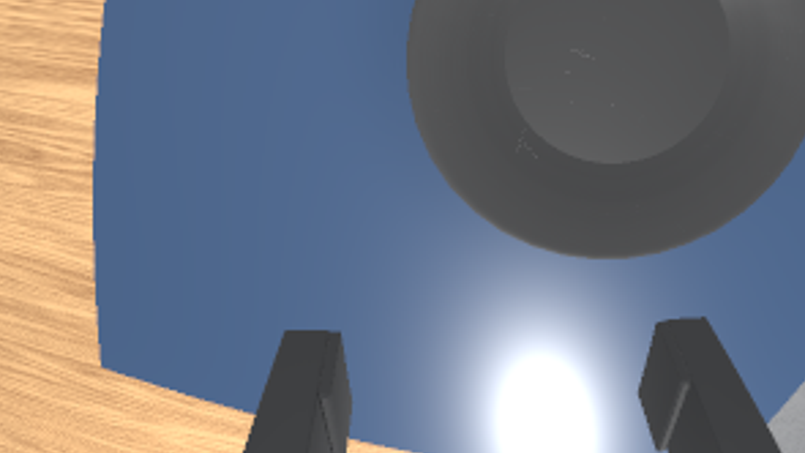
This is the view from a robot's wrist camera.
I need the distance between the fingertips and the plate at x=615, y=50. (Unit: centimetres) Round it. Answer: About 15cm.
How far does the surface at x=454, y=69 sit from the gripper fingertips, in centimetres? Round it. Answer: 13cm, roughly.
